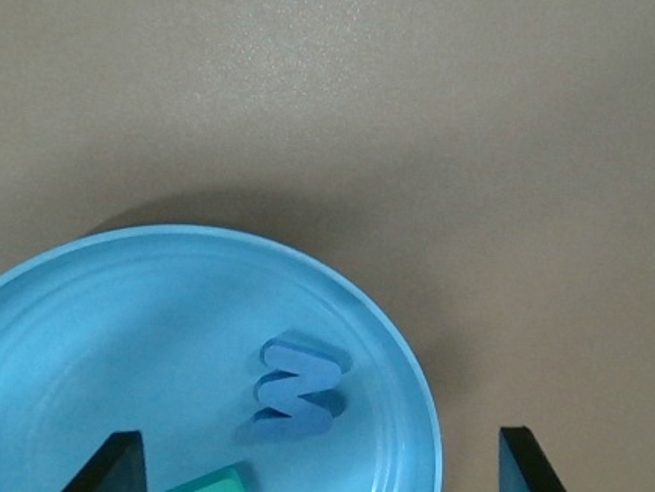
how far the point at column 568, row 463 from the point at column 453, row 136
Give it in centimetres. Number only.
15.9

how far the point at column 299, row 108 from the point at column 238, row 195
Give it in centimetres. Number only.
4.1

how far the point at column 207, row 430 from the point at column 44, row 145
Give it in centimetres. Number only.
12.4

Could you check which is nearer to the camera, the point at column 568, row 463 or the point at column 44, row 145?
point at column 44, row 145

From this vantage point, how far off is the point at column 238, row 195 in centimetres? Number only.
23.3

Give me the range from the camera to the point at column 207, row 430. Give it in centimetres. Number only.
24.3

